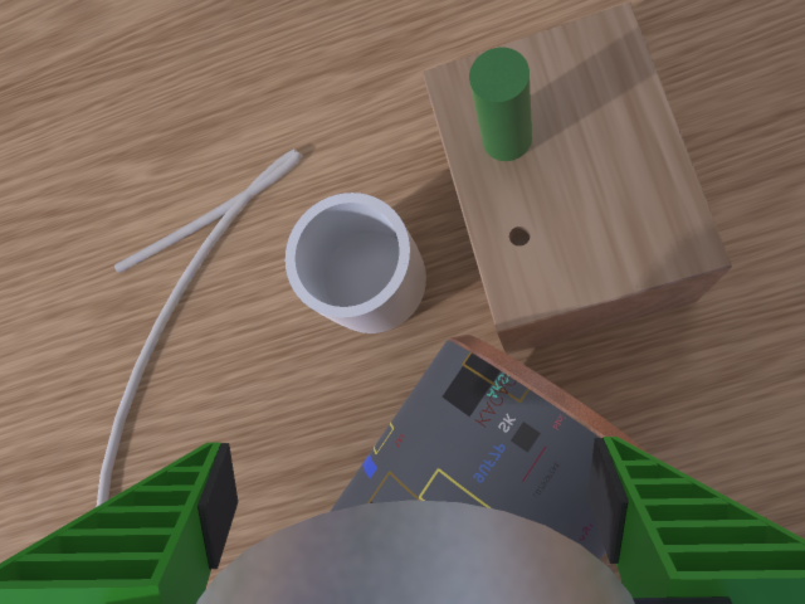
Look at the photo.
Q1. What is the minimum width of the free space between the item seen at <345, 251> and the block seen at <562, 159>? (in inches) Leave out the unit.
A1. 0.8

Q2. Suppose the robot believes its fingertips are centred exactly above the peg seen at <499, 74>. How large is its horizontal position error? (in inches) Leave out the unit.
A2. 4.1

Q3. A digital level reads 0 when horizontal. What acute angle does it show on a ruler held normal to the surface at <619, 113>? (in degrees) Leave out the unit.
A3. 90

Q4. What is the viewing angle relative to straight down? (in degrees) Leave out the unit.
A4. 17

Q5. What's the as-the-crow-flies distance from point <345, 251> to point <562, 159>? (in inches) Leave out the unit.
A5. 3.7

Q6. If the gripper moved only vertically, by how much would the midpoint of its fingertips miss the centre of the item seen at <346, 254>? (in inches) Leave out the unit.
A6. 3.1

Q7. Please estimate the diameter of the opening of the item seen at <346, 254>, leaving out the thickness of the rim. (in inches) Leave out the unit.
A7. 1.5

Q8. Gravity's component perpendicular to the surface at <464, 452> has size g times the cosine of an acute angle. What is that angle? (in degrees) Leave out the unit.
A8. 16

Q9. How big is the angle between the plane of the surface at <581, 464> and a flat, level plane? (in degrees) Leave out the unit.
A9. 25

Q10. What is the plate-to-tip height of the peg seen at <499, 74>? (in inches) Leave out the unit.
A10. 1.5

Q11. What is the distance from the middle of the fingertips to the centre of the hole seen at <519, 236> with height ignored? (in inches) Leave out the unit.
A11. 2.9

